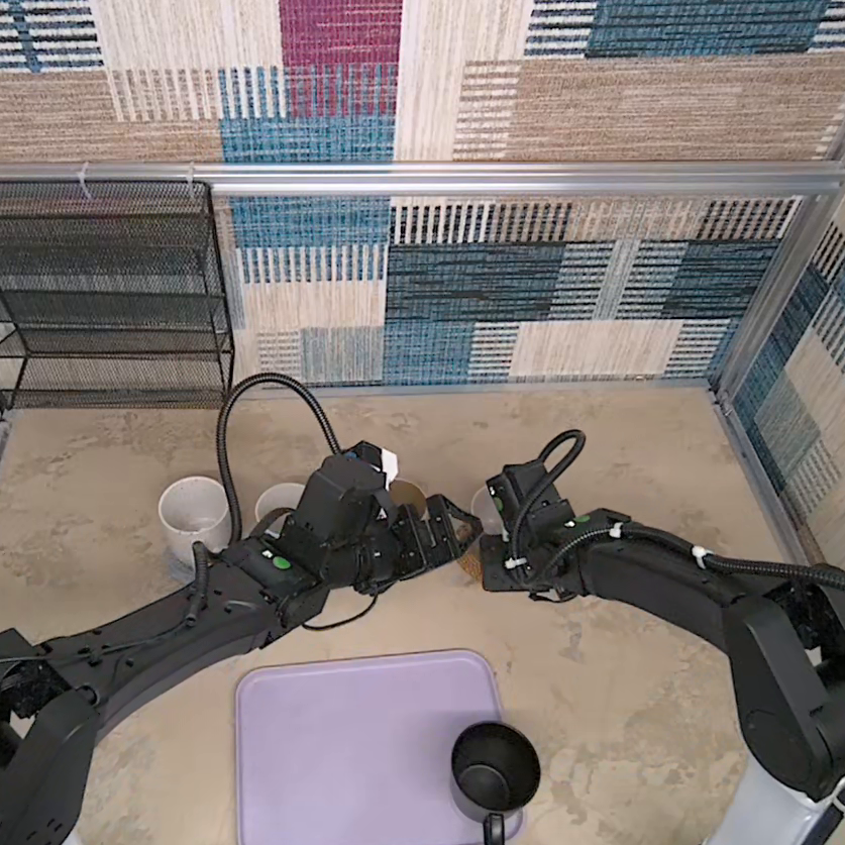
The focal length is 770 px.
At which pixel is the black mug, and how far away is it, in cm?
(496, 767), 83.8 cm
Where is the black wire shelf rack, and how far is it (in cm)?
(69, 294), 111.5 cm
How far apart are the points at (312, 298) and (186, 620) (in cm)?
69.5
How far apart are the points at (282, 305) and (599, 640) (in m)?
0.643
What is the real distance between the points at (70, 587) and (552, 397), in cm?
77.8
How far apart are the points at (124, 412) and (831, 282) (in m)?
1.018
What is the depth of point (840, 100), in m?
0.913
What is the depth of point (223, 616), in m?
0.568
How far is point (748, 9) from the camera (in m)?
0.829
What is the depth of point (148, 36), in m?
0.838
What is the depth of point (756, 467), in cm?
118.5
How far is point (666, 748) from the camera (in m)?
0.868
